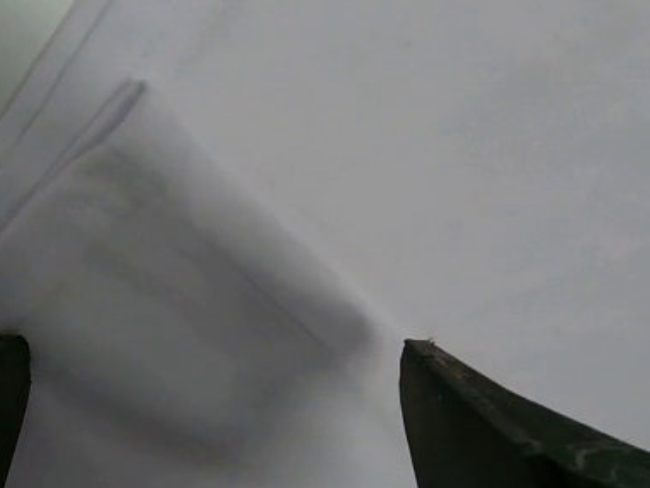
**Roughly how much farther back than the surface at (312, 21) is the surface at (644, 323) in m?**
about 0.068 metres

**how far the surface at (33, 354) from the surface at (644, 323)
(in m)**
about 0.177 metres

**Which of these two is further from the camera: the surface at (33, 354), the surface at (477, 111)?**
the surface at (477, 111)

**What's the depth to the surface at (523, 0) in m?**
about 0.164 metres

